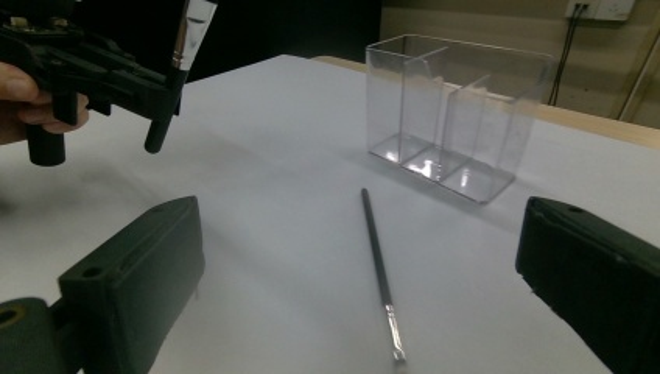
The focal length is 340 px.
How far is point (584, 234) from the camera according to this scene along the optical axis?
2.69 inches

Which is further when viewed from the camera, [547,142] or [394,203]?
[547,142]

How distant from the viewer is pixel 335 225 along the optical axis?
0.253 metres

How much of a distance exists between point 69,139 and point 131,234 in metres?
0.442

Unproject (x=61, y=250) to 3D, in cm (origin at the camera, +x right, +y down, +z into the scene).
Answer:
(-20.0, 4.8, 25.0)

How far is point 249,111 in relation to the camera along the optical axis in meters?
0.440

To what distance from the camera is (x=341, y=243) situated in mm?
238

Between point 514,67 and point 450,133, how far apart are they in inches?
2.70

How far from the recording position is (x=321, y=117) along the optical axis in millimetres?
410

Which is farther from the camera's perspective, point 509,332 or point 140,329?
point 509,332

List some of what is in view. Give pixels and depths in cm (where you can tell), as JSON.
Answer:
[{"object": "thin brush", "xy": [379, 264], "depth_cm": 21.7}, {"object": "clear box", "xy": [455, 108]}]

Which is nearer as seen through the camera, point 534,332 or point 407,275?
point 534,332

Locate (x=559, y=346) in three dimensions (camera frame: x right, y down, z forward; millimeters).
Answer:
(116, 81, 169)

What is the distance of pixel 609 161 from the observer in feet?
0.978

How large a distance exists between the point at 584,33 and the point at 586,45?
1.66 inches

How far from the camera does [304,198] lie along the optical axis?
0.283 metres

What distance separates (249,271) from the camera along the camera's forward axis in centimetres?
22.2

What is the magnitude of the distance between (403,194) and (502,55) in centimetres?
12.9
